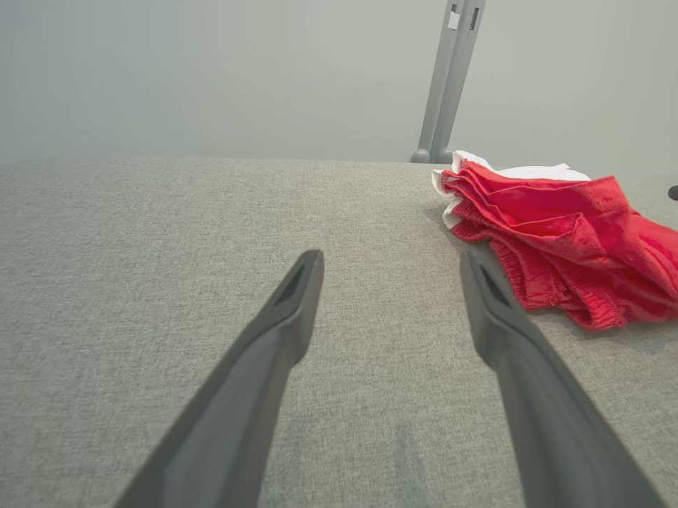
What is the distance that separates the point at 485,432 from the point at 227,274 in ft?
0.54

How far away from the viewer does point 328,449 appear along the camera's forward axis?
0.482 ft

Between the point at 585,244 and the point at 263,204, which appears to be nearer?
the point at 585,244

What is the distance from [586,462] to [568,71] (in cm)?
81.6

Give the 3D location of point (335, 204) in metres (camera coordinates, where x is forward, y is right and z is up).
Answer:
(0.283, -0.002, 0.041)

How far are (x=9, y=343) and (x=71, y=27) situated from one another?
1.794 feet

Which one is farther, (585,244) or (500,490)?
(585,244)

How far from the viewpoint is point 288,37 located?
544 millimetres

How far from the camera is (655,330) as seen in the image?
0.19 metres

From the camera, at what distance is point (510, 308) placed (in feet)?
0.25

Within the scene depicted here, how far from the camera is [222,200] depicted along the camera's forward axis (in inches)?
11.13

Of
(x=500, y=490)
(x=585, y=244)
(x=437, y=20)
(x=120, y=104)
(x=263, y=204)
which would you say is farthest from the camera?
(x=120, y=104)

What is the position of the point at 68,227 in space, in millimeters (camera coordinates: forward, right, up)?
(250, -182, 18)

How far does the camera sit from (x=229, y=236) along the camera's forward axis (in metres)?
0.25

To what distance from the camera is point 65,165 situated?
331 millimetres

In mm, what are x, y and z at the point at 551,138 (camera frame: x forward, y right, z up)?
(718, 484, 265)

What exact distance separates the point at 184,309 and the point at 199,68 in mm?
512

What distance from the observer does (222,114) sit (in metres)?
0.62

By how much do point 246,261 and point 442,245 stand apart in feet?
0.45

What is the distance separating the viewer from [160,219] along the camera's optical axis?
259 mm

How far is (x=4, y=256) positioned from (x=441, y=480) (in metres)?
0.28

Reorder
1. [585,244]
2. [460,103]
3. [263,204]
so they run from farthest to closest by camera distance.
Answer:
[460,103] → [263,204] → [585,244]

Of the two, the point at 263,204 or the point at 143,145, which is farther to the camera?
the point at 143,145
